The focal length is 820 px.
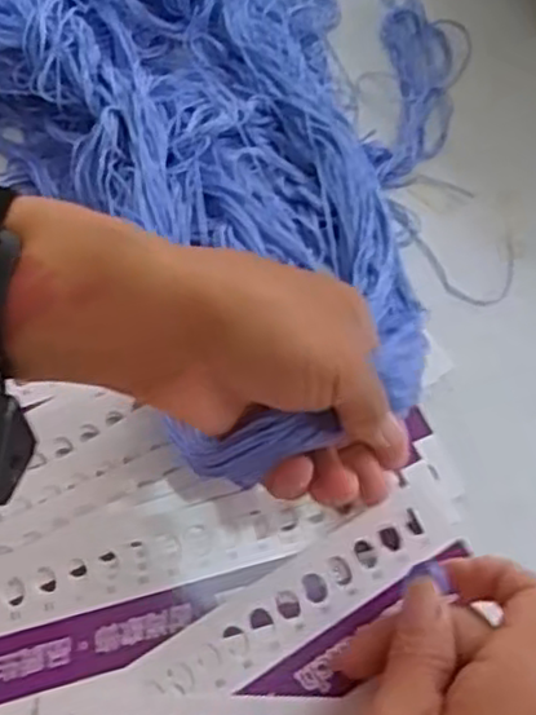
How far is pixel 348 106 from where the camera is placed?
0.470 m

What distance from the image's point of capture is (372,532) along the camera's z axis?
0.376 meters

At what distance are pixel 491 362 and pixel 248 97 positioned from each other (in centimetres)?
18.5

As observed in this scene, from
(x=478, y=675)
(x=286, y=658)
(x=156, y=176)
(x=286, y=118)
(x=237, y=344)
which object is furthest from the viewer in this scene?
(x=286, y=118)

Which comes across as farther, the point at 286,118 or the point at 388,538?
the point at 286,118

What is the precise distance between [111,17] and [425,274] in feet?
0.733

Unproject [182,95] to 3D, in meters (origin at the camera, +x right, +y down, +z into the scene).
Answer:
(-0.047, -0.142, 0.434)

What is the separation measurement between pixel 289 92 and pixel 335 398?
0.724 feet

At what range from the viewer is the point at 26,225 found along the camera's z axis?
10.21 inches

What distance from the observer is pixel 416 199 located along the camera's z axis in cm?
46.0

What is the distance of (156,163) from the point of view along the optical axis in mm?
402

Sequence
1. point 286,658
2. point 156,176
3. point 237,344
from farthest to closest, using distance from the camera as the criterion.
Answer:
point 156,176, point 286,658, point 237,344

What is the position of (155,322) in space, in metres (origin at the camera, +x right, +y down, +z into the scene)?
(-0.037, -0.012, 0.266)

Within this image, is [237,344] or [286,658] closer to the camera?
[237,344]

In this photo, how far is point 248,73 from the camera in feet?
1.498

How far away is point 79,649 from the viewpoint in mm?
333

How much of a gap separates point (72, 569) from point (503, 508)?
19.6 cm

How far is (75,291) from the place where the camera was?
0.846 ft

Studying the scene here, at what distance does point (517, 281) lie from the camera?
45.0cm

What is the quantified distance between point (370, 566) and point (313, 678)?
0.052 metres

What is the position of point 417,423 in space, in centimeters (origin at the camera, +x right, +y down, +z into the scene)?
(6.6, 2.9, 40.2)

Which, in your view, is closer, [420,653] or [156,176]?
[420,653]

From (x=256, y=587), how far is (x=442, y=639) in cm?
7.6
